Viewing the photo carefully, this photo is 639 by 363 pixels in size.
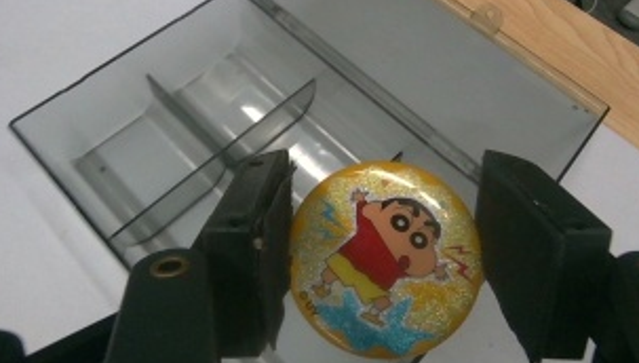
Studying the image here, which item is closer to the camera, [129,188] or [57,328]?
[57,328]

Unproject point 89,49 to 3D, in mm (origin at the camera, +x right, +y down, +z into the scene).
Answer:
(-133, -77, 269)

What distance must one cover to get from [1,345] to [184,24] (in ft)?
0.65

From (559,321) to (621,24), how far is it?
4.655 feet

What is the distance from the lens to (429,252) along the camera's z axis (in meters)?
0.09

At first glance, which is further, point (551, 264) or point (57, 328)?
point (57, 328)

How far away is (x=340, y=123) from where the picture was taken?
242mm

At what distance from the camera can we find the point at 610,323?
0.210ft

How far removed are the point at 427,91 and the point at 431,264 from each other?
0.20 metres

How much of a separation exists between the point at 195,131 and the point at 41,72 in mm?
99

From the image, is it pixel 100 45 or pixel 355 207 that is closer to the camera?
pixel 355 207

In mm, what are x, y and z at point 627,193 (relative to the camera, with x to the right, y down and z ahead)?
(165, 6, 237)

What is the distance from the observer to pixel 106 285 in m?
0.21

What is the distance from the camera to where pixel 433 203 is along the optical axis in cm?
8.9

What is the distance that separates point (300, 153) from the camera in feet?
0.78

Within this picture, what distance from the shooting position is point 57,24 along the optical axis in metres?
0.28

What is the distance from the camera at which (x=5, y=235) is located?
22.1cm

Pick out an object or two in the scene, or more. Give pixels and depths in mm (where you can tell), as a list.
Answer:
- red shirt [389,260]: 85 mm
- clear smoky plastic organiser box [106,136]
